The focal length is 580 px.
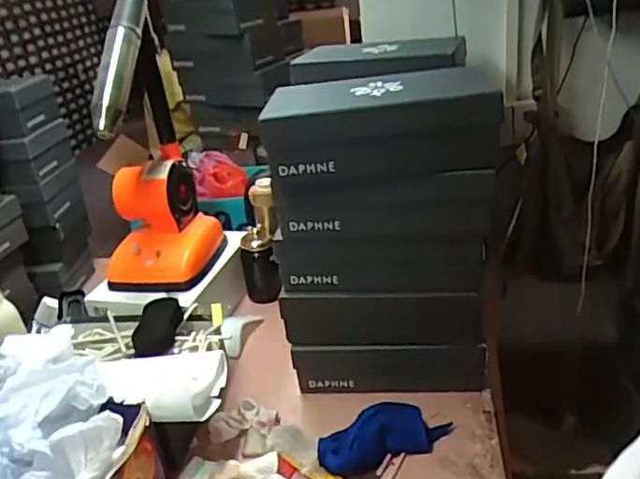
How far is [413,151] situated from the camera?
75.1 centimetres

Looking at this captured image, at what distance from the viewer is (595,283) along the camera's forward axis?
1324 mm

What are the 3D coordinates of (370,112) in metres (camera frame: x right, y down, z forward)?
(0.063, -0.158, 0.721)

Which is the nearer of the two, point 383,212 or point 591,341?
point 383,212

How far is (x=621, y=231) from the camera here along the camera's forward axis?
1202 millimetres

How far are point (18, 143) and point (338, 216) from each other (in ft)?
2.230

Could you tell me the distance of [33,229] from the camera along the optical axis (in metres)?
1.130

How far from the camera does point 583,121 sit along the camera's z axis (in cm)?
116.8

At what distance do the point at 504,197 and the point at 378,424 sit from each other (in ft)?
2.023

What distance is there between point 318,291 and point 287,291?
48mm

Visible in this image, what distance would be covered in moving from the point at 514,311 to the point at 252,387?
65.1 cm

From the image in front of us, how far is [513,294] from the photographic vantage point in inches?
51.58

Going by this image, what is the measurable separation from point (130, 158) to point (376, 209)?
2.276m

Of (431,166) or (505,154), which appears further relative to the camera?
(505,154)

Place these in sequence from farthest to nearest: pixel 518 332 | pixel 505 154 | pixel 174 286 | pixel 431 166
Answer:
pixel 518 332, pixel 505 154, pixel 174 286, pixel 431 166

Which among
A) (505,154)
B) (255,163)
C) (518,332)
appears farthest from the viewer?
(255,163)

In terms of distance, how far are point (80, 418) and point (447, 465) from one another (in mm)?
484

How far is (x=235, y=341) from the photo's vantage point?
3.489ft

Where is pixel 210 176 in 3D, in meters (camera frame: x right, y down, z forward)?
(-0.260, -0.149, 1.363)

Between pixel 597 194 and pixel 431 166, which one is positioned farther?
pixel 597 194

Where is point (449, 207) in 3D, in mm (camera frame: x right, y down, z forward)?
(173, -43, 772)

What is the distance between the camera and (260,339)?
105.8cm

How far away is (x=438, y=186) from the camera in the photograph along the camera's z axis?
0.749m
